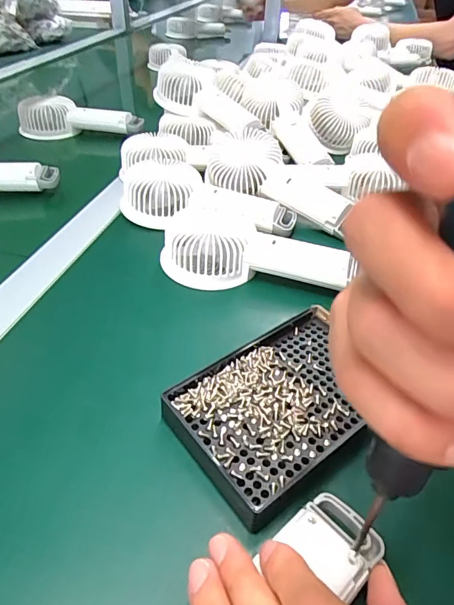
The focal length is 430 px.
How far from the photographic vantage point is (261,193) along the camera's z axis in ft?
1.461

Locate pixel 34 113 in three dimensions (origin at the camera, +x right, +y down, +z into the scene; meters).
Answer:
(-0.266, -0.261, 0.590)

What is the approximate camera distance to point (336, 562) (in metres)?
0.190

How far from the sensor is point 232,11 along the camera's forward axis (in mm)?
1383

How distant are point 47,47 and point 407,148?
111.2cm

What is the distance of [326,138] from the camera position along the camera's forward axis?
0.573 meters

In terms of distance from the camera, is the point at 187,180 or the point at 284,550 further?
the point at 187,180

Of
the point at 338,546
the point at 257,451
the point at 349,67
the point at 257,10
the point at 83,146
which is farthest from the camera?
the point at 257,10

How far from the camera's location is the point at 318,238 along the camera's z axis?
0.440 meters

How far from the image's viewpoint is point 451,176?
9.0 centimetres

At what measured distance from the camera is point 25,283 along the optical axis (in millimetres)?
382

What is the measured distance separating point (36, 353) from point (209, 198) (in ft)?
0.715

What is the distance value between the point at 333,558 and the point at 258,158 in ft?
1.211

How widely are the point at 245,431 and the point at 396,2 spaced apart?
1.933 m

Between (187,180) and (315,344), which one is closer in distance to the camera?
(315,344)

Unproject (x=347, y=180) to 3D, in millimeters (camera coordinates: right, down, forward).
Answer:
(134, -135, 473)

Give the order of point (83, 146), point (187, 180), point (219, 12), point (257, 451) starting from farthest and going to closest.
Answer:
point (219, 12) → point (83, 146) → point (187, 180) → point (257, 451)

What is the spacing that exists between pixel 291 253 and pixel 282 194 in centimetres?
10.1

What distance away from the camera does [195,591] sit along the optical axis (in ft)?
0.565

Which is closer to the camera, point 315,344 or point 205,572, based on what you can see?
point 205,572

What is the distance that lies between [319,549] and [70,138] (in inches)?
24.18

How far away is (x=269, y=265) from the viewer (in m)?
0.361

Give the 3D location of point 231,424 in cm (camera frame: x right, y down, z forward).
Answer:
(0.3, 7.2, 25.2)
